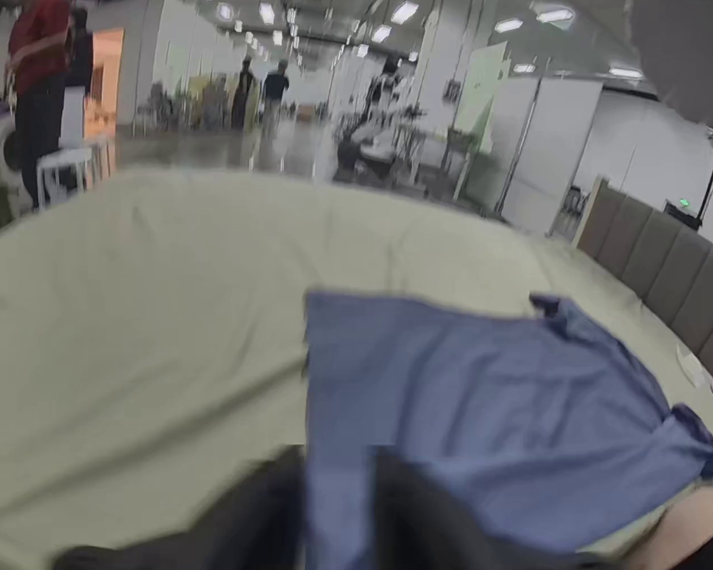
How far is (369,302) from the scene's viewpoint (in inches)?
17.50

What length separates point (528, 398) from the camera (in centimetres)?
32.2

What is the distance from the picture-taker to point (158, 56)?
15.112ft

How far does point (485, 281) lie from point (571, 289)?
0.355 m

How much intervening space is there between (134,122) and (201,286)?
278.62 inches

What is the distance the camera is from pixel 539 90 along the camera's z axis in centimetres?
282.5

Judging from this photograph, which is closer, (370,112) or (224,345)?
(224,345)

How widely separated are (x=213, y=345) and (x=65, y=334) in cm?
18.9

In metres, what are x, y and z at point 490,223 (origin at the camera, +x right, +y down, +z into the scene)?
(0.531, -0.249, 1.198)

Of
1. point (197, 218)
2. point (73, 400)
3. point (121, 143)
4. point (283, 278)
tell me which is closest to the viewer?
point (73, 400)

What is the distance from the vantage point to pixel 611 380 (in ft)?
1.285

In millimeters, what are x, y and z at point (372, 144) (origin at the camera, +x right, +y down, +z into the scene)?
(228, -1924, 4126)

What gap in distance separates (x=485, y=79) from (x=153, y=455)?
4.646 metres

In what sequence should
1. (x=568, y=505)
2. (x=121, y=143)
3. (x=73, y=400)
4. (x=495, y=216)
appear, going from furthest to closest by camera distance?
(x=121, y=143)
(x=495, y=216)
(x=73, y=400)
(x=568, y=505)

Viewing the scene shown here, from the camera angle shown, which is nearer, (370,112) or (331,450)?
(331,450)

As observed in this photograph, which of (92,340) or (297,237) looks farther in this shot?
(297,237)

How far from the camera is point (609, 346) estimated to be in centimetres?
46.5

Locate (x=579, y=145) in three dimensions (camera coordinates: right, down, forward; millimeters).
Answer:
(2029, -1309, 2313)

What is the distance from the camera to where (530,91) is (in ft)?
9.758

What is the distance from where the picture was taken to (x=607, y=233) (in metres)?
1.133

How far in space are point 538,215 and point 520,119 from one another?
1.285m

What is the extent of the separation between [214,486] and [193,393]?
0.314ft

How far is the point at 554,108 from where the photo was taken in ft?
8.584
